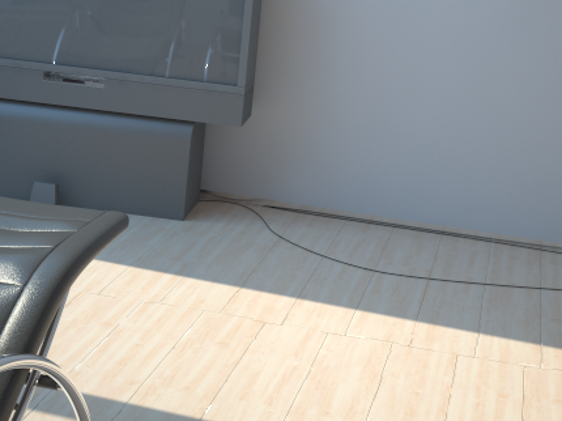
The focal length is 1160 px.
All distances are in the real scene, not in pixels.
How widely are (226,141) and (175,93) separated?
559 mm

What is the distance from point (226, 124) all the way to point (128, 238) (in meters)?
0.74

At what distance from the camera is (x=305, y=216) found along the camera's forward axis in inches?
237

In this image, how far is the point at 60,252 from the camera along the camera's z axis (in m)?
2.92

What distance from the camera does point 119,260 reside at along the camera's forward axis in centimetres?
509

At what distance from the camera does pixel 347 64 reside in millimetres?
5854

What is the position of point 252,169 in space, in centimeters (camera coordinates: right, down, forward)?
(-15, -22, 610)

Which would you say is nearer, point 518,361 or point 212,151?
point 518,361

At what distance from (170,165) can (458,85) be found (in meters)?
1.48

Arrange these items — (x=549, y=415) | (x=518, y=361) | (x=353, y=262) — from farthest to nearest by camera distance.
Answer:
(x=353, y=262), (x=518, y=361), (x=549, y=415)

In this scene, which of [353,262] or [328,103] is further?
[328,103]

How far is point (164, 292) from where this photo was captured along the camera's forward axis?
4770 millimetres

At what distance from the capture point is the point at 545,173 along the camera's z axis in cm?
577

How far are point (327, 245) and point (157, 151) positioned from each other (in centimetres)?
95

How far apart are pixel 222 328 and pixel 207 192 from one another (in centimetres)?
183

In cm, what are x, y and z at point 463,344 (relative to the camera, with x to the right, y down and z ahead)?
(71, 52, 452)

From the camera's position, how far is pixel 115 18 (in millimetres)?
5586

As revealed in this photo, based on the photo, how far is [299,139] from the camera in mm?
6008

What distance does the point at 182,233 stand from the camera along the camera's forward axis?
5553 mm

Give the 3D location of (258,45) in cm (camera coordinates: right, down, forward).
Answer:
(-12, -85, 593)

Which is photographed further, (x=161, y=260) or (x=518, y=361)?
(x=161, y=260)

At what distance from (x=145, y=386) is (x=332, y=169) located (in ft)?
7.73

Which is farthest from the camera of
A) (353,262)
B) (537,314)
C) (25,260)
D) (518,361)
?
(353,262)
